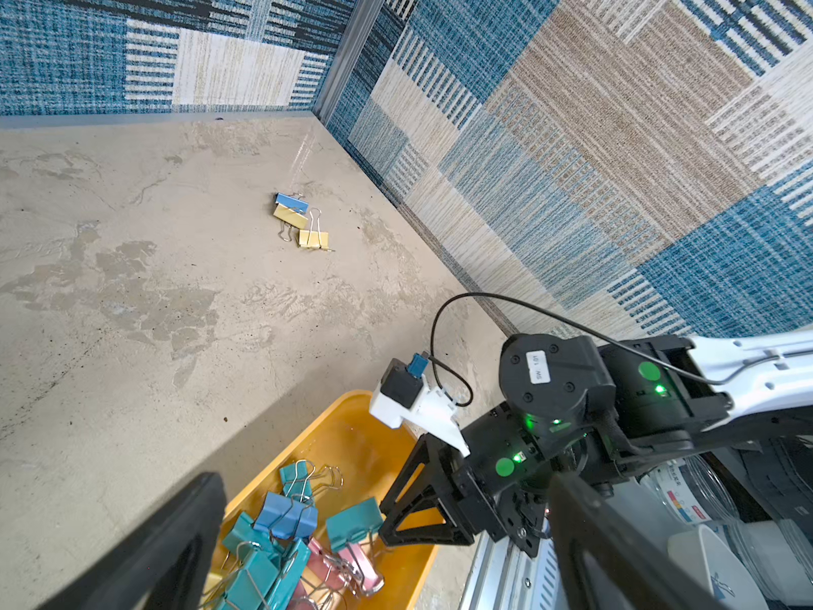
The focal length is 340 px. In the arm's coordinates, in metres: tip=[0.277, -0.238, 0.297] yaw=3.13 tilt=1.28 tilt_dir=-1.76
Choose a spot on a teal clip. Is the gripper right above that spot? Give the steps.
Teal clip: pixel (356, 522)
Going straight down, the gripper lands at: (207, 586)
Offset right in the picture ~ 0.106 m
Offset up in the picture ~ 0.045 m
Picture right, in the arm's axes = (cos(yaw), sin(yaw)) = (cos(3.13), sin(3.13)) = (-1.000, 0.012)
Picture up, in the arm's axes = (-sin(yaw), cos(yaw)) = (-0.012, -1.000)
Move = offset right * picture right + offset up * picture up = 0.106 * (-1.000, 0.012) + 0.045 * (-0.012, -1.000) = (-0.107, -0.044) m
Goal = tip + move = (0.277, -0.238) + (-0.107, -0.044) = (0.170, -0.282) m
Distance to move = sqrt((-0.107)**2 + (-0.044)**2) = 0.116 m
Lined up (within 0.02 m)? 0.116 >= 0.02, so no
